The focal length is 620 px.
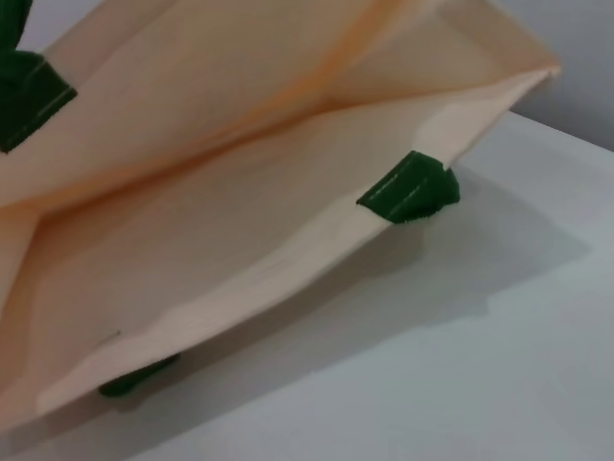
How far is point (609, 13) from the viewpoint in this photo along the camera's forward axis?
0.411 m

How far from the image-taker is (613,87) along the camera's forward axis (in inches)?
16.97

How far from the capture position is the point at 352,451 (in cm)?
25.4

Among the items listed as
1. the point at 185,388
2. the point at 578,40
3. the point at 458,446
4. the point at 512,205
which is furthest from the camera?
the point at 578,40

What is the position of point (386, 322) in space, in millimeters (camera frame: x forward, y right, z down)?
(310, 40, 46)

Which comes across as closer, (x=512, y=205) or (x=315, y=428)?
(x=315, y=428)

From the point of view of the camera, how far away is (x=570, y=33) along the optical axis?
1.456 feet

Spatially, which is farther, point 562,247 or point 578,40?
point 578,40

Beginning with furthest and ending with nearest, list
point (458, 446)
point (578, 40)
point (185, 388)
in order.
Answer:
point (578, 40) > point (185, 388) > point (458, 446)

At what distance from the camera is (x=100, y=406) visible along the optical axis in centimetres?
29.9

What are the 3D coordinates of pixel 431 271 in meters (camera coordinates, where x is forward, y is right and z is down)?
(0.336, 0.068, 0.022)

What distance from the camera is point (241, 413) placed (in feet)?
0.917

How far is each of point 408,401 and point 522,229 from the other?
0.138 metres

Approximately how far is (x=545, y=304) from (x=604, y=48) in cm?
22.1

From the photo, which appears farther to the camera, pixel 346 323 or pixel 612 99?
pixel 612 99

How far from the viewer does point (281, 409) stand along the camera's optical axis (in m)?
0.278

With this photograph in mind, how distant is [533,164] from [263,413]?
0.816 ft

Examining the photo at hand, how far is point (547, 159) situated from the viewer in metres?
0.410

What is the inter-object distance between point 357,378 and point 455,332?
53 millimetres

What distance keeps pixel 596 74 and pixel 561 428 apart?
291 mm

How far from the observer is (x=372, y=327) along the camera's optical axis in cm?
30.9

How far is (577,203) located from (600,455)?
172 millimetres

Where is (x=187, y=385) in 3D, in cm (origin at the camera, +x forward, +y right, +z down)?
(29.9, -5.7, 7.5)
